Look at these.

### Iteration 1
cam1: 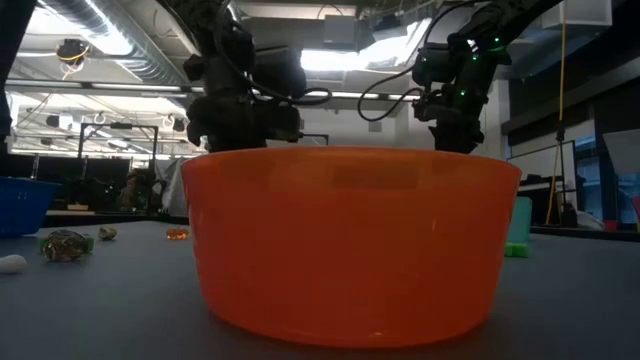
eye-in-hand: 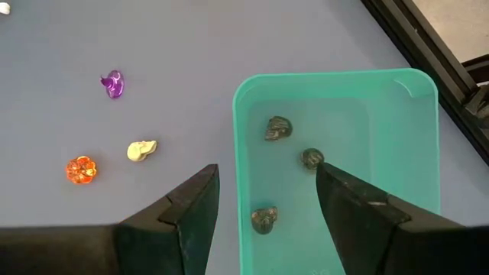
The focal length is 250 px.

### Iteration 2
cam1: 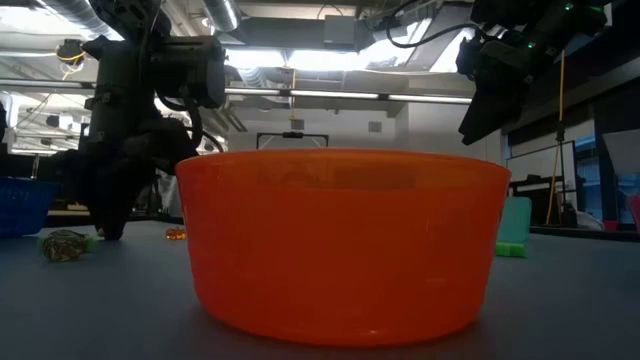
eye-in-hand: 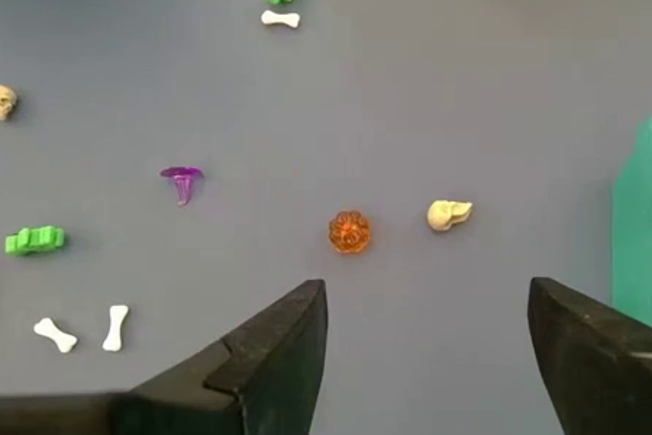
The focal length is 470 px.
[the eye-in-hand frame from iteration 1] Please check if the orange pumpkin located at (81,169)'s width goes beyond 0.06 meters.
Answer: no
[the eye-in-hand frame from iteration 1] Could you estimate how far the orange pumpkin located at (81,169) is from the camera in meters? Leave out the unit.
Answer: 0.21
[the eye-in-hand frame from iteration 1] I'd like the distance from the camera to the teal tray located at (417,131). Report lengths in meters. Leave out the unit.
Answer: 0.16
